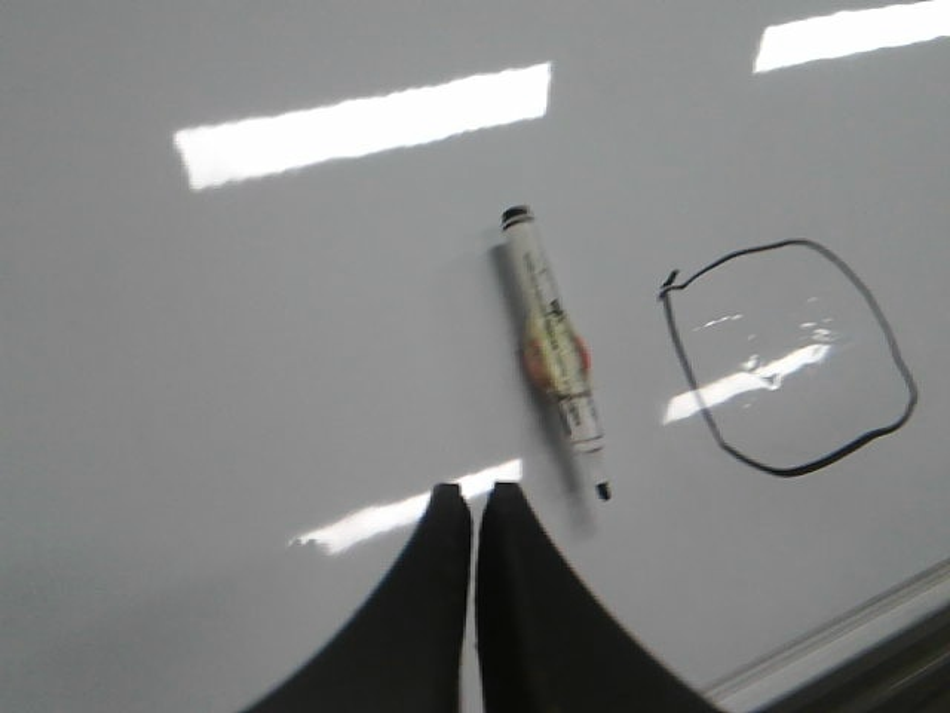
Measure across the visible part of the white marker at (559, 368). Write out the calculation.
True size ≈ 13.0 cm
Edge pixels: (501, 224), (609, 490)
Size in the image = √((609 - 501)² + (490 - 224)²) = 287 px
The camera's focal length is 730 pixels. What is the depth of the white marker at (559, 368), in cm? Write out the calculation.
Depth = focal length · true size / size in the image = 730 · 13.0 / 287 = 33.1 cm
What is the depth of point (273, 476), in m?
0.290
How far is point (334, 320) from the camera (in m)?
0.315
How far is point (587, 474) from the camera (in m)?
0.329
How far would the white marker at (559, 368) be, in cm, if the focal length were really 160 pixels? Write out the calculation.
Depth = focal length · true size / size in the image = 160 · 13.0 / 287 = 7.2 cm
